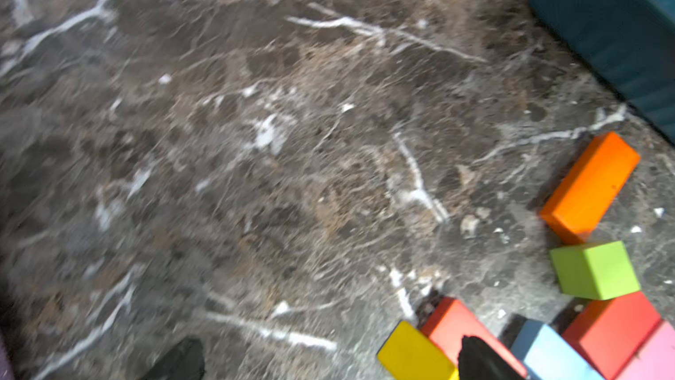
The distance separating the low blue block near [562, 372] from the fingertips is 185 mm.
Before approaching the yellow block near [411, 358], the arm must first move 52 mm to the right and 84 mm down.
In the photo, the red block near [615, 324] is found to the right of the gripper.
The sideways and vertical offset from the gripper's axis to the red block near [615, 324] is 192 mm to the right and 81 mm down.
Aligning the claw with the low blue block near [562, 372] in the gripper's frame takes 148 mm to the right and 97 mm down.
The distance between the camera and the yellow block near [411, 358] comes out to 181 mm.
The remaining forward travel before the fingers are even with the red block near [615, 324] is 73 mm.
